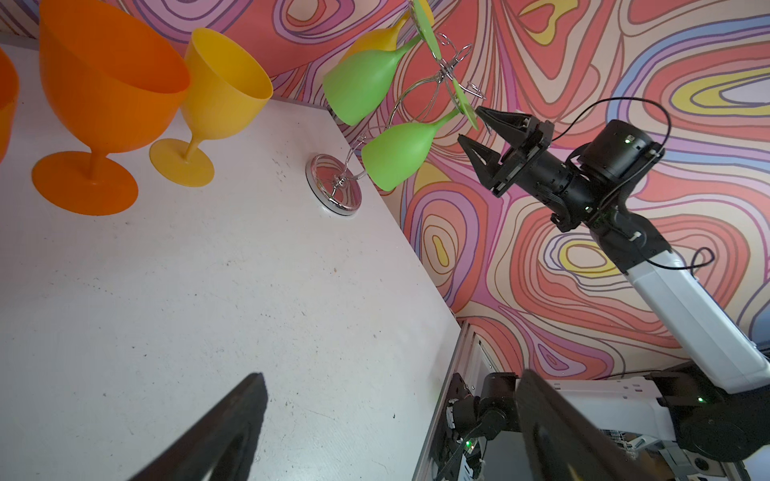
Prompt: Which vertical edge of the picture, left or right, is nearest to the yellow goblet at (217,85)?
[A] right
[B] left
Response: [B] left

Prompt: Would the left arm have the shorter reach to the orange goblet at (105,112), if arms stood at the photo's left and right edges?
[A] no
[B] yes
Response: [B] yes

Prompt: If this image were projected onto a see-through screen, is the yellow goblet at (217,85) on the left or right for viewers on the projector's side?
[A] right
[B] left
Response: [B] left

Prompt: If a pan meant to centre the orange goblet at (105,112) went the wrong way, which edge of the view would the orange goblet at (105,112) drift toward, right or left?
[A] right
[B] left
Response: [B] left

